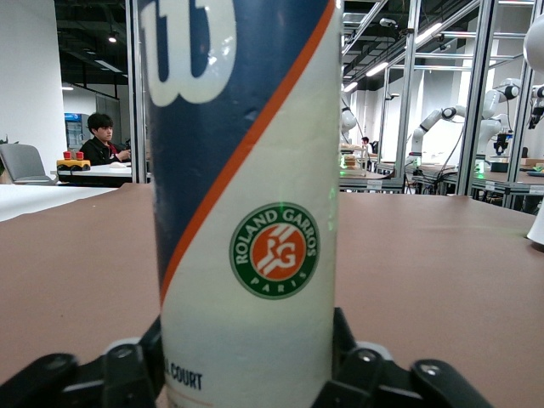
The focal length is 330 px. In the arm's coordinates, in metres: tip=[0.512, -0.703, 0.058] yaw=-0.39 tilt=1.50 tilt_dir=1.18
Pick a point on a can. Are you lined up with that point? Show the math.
Can: pixel (242, 74)
Where the gripper would land if it went straight down: below the image
Gap right in the image ≈ 0.000 m
Gap up in the image ≈ -0.061 m (as if seen from straight overhead; perspective puts the point's pixel above the landing spot)
Image right, in the arm's axes = (cos(yaw), sin(yaw)) = (cos(-0.39), sin(-0.39)) = (0.925, -0.380)
Image up, in the arm's axes = (-sin(yaw), cos(yaw)) = (0.380, 0.925)
Move = gap right × image right + gap up × image up = 0.000 × (0.925, -0.380) + (-0.061) × (0.380, 0.925) = (-0.023, -0.056) m
New position = tip + move = (0.512, -0.703) + (-0.023, -0.056) = (0.489, -0.759) m
Length of the move = √((-0.023)² + (-0.056)²) = 0.061 m
Lined up (within 0.02 m)? 0.061 ≥ 0.02, so no
